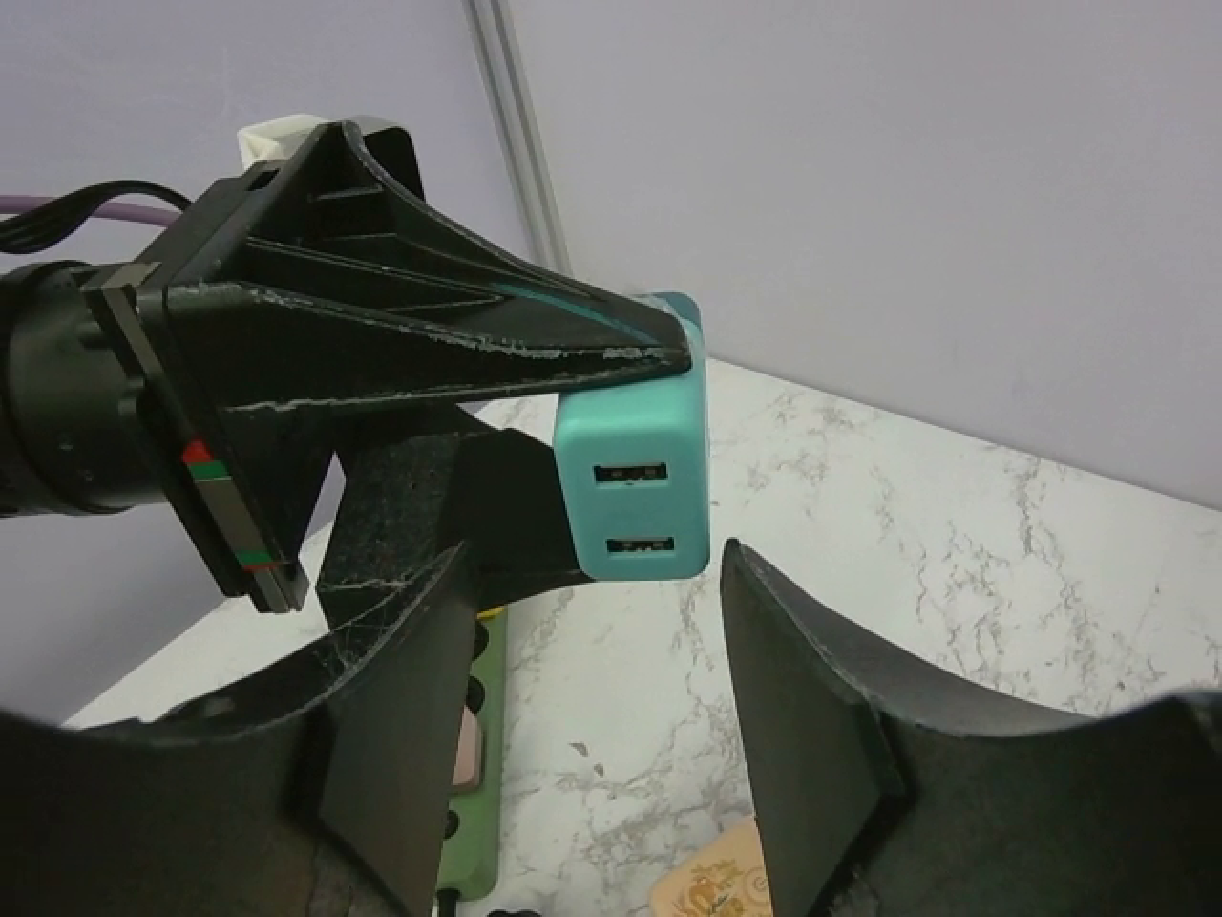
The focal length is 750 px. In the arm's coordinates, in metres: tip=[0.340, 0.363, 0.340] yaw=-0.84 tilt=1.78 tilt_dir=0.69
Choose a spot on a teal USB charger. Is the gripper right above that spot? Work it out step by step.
Teal USB charger: at (631, 444)
Where the gripper would land: (597, 564)
Offset right in the image ≈ 0.012 m
Offset up in the image ≈ -0.006 m, after correcting for the viewing angle (in raw pixels, the point is above the landing spot)
Image right, in the arm's axes = (cos(yaw), sin(yaw)) = (cos(-0.84), sin(-0.84)) = (0.667, -0.745)
Image up, in the arm's axes = (-sin(yaw), cos(yaw)) = (0.745, 0.667)
Move = offset right × image right + offset up × image up = 0.012 × (0.667, -0.745) + (-0.006) × (0.745, 0.667) = (0.004, -0.013) m
Goal = tip + move = (0.340, 0.363) + (0.004, -0.013) = (0.344, 0.350) m
Length of the move = √(0.004² + (-0.013)²) = 0.014 m
Lined up (within 0.02 m)? 0.014 < 0.02, so yes
